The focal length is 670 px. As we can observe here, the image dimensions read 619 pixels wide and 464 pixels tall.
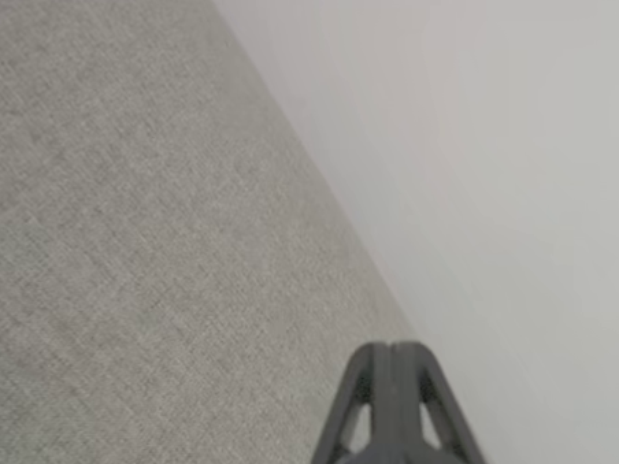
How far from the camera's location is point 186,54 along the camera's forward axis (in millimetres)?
354

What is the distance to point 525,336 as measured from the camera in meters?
0.691

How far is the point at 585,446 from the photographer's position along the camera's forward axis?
72.7cm

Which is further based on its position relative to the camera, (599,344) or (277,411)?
(599,344)

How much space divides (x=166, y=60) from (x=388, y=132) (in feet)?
1.062

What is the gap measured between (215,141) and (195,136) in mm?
15

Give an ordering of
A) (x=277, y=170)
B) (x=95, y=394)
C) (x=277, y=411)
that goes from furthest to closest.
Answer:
(x=277, y=170) > (x=277, y=411) > (x=95, y=394)

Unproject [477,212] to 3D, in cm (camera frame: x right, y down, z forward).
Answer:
(16.4, -2.0, 64.0)

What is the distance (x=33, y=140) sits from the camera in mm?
234

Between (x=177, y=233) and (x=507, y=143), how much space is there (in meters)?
0.410

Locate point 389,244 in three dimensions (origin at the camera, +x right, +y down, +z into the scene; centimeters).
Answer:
(8.3, 1.2, 67.3)

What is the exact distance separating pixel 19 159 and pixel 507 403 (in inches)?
24.61

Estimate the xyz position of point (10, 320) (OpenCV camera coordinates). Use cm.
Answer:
(-8.1, 2.5, 19.5)

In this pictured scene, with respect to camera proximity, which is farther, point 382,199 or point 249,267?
point 382,199

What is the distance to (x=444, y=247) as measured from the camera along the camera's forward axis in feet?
2.181

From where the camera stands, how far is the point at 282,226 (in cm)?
35.4

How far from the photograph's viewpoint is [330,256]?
386mm

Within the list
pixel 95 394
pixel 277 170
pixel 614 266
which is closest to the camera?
pixel 95 394

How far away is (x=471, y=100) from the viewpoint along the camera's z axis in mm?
592

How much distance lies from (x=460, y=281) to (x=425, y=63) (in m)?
0.222

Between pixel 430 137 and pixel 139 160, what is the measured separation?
390mm

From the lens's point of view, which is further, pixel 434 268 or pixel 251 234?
pixel 434 268

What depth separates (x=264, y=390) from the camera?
27.2 cm
